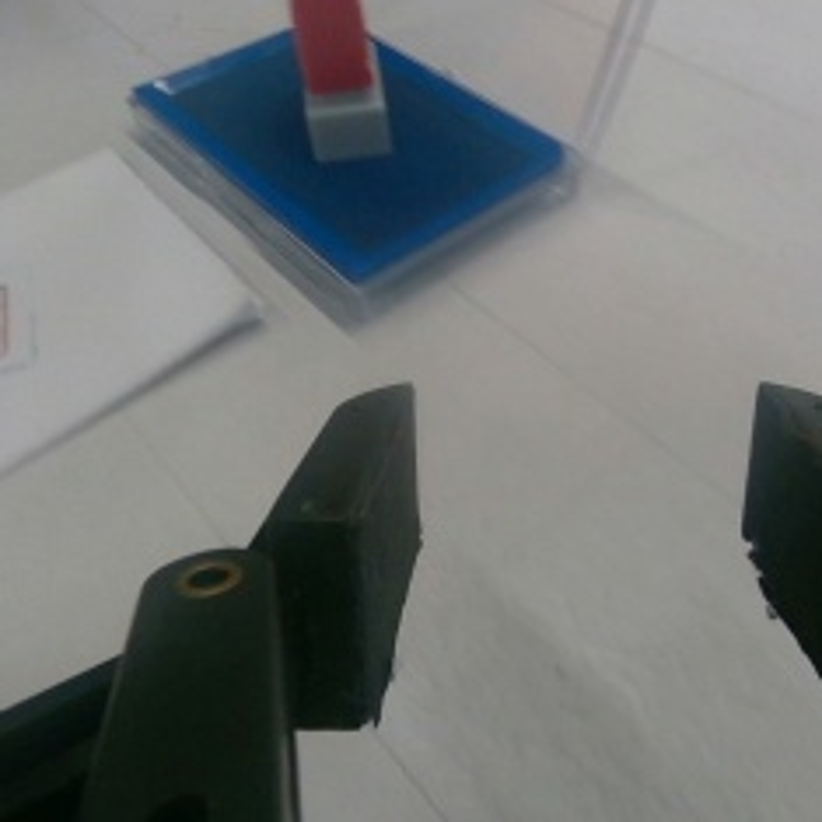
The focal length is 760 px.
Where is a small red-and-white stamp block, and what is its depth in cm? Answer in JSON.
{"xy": [337, 68], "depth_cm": 21.8}
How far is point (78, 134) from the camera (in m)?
0.274
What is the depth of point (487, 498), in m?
0.180
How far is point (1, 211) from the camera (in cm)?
24.1
